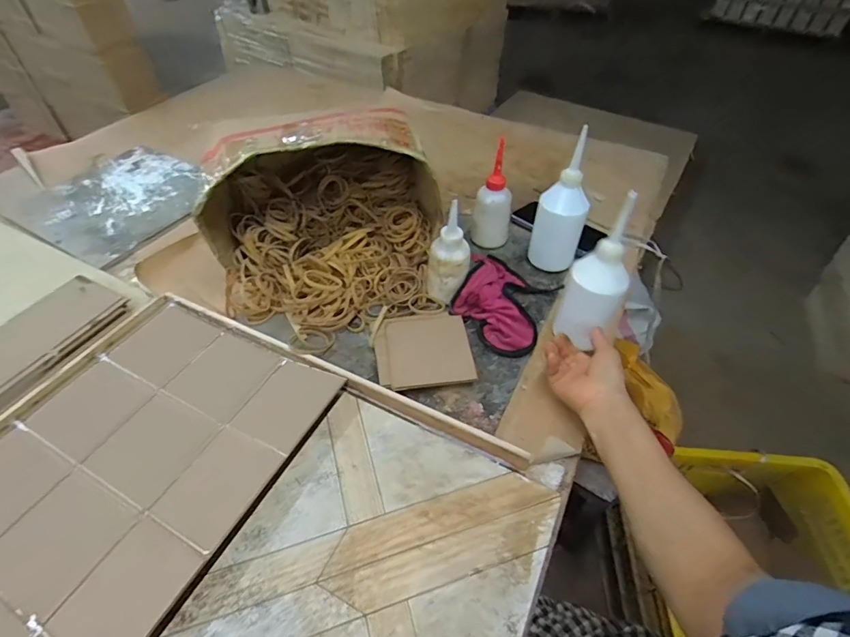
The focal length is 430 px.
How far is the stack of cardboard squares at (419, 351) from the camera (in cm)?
56.3
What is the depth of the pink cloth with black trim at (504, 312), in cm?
60.7
